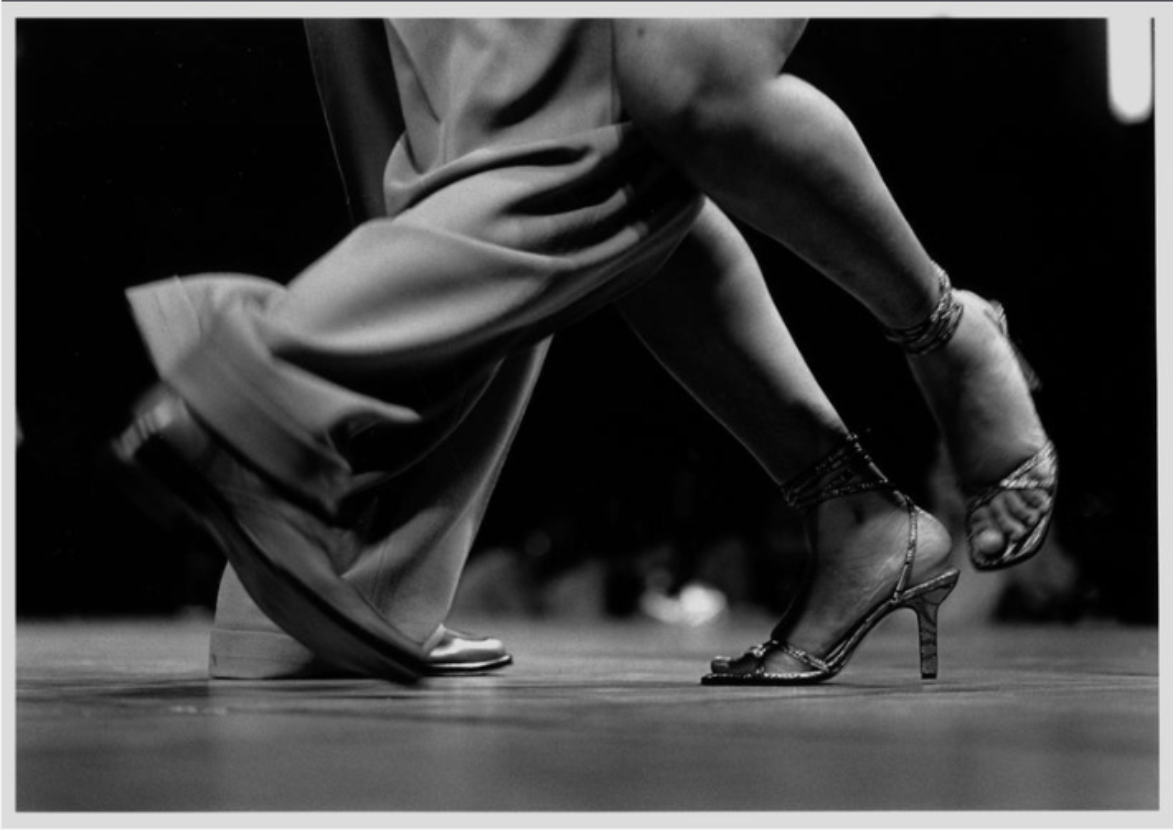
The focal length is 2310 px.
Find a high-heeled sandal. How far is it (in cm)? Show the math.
Location: (1020, 474)
Opposite edges: (937, 266), (1030, 556)
Size in the image = √((1030 − 937)² + (556 − 266)²) = 305 px
Actual size ≈ 23.2 cm
Distance from the camera = focal length × actual size / size in the image = 2310 × 23.2 / 305 = 175.7 cm
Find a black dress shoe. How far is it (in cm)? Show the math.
Location: (256, 540)
Opposite edges: (134, 421), (414, 679)
Size in the image = √((414 − 134)² + (679 − 421)²) = 381 px
Actual size ≈ 25.3 cm
Distance from the camera = focal length × actual size / size in the image = 2310 × 25.3 / 381 = 153.4 cm
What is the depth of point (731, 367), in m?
1.759
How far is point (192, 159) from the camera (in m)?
1.778
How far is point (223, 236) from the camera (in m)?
1.749
